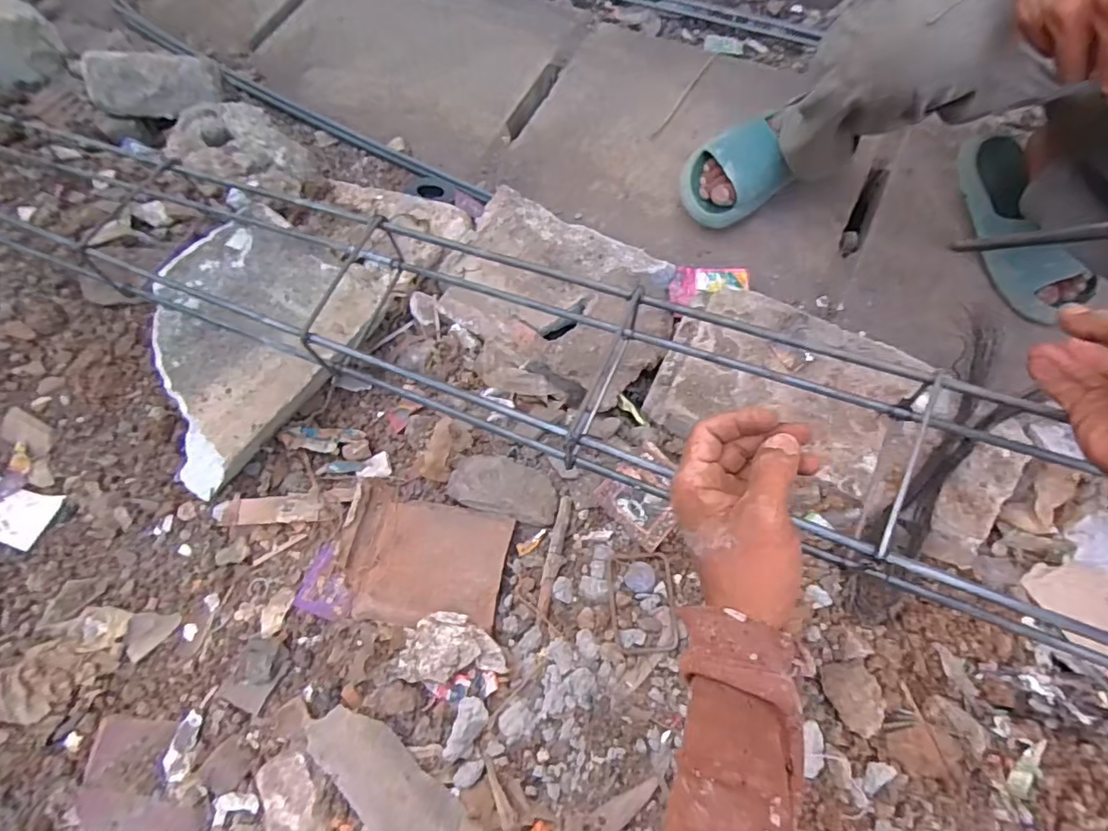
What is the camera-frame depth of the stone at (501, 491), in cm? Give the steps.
Opposite edges: (450, 475), (557, 507)
Actual span across the line of sight ≈ 11.8 cm
Span in the image = √((557 - 450)² + (507 - 475)²) = 112 px
Focal length ≈ 550 px
Distance = focal length × actual span / span in the image = 550 × 11.8 / 112 = 57.9 cm
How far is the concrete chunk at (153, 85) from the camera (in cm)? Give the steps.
Opposite edges: (84, 84), (225, 88)
Actual span across the line of sight ≈ 22.2 cm
Span in the image = √((225 - 84)² + (88 - 84)²) = 141 px
Distance = focal length × actual span / span in the image = 550 × 22.2 / 141 = 86.6 cm
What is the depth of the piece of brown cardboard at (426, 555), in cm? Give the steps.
Opposite edges: (339, 541), (503, 577)
Actual span across the line of sight ≈ 16.7 cm
Span in the image = √((503 - 339)² + (577 - 541)²) = 168 px
Distance = focal length × actual span / span in the image = 550 × 16.7 / 168 = 54.7 cm
